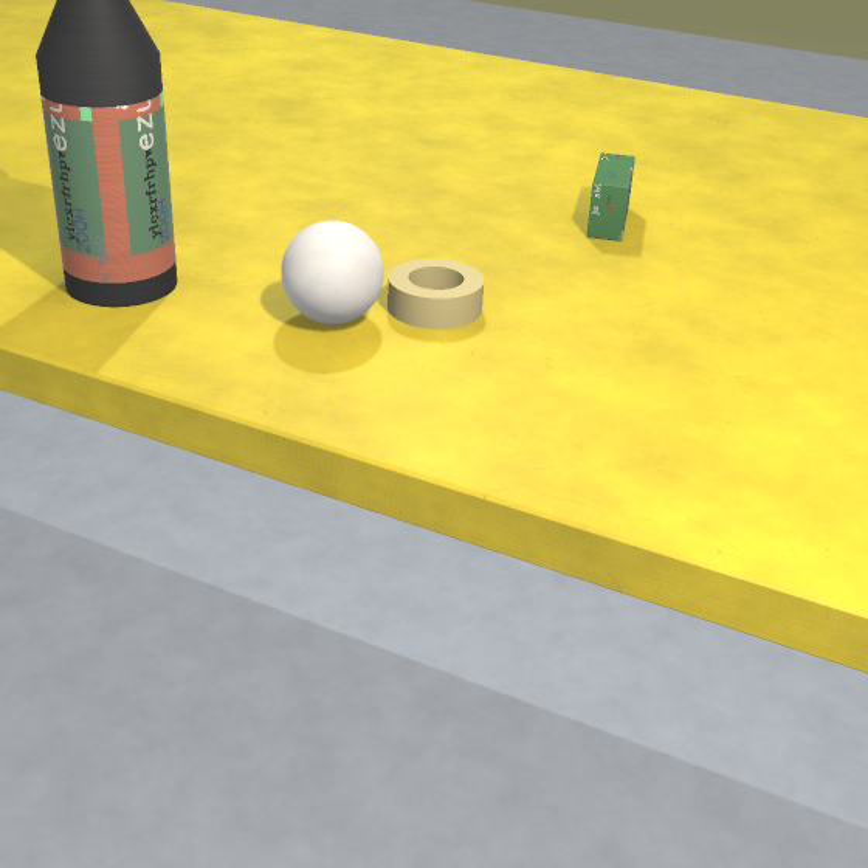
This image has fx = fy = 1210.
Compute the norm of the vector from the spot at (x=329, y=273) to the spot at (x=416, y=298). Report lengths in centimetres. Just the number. 5.5
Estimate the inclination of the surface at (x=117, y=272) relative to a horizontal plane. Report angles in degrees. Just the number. 90
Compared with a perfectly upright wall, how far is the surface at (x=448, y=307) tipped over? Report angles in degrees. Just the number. 0
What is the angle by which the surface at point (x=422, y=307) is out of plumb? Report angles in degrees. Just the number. 0
